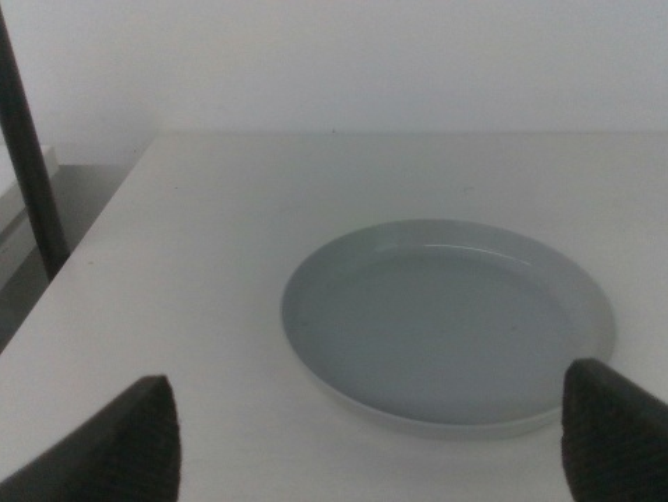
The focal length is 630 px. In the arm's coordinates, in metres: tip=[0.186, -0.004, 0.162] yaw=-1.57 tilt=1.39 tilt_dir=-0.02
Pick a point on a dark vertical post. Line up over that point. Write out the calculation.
Dark vertical post: at (17, 132)
Going straight down, the gripper lands: below the picture
Offset right in the picture ≈ -0.207 m
Offset up in the picture ≈ 0.287 m
Picture right, in the arm's axes = (cos(yaw), sin(yaw)) = (cos(-1.57), sin(-1.57)) = (0.001, -1.000)
Picture up, in the arm's axes = (-sin(yaw), cos(yaw)) = (1.000, 0.001)
Move = offset right · picture right + offset up · picture up = -0.207 · (0.001, -1.000) + 0.287 · (1.000, 0.001) = (0.287, 0.207) m
Target = tip + move = (0.186, -0.004) + (0.287, 0.207) = (0.473, 0.203) m
Distance to move = √(0.287² + 0.207²) = 0.354 m
Already lined up (within 0.02 m)? 0.354 ≥ 0.02, so no
